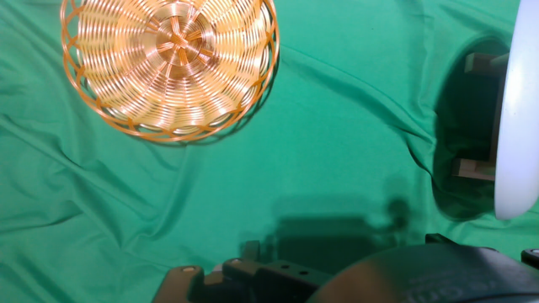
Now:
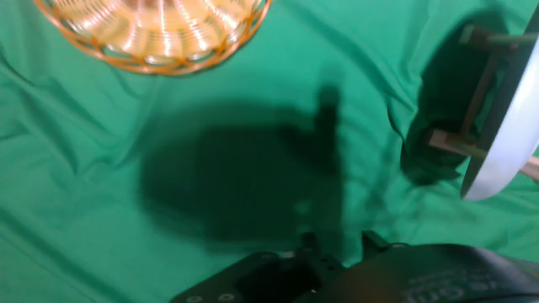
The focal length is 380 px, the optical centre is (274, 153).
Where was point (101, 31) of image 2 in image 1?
[136, 113]
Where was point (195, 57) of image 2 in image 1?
[216, 122]
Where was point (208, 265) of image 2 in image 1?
out of view
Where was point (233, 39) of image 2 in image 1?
[247, 102]
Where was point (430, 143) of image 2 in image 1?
[460, 174]
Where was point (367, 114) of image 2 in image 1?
[388, 153]
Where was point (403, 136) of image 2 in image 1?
[430, 171]
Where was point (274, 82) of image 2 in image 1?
[291, 136]
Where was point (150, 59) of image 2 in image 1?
[177, 130]
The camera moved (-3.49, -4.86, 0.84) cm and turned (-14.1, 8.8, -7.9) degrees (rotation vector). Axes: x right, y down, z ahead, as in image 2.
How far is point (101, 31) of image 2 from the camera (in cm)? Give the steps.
In image 1: (136, 113)
Lens distortion: small
Corrected for the turn = (136, 113) rotated by (14.1, -8.8, 7.9) degrees = (68, -19)
Disparity in y = -19 - 31 = -50 px
Pixels from centre = -19 - 153 = -172 px
Depth = (focal length × move down - pixels from centre × move ahead) / disparity = (380 × (-4.86) - (-172) × 0.84) / (-50) = (-1846.8 - (-144.48)) / (-50) = -1702.32 / (-50) = 34.0 cm
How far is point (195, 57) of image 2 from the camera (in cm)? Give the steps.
In image 1: (216, 122)
Lens distortion: small
Corrected for the turn = (216, 122) rotated by (14.1, -8.8, 7.9) degrees = (161, 8)
Disparity in y = 8 - 57 = -49 px
Pixels from centre = 8 - 153 = -145 px
Depth = (focal length × move down - pixels from centre × move ahead) / disparity = (380 × (-4.86) - (-145) × 0.84) / (-49) = (-1846.8 - (-121.8)) / (-49) = -1725 / (-49) = 35.2 cm
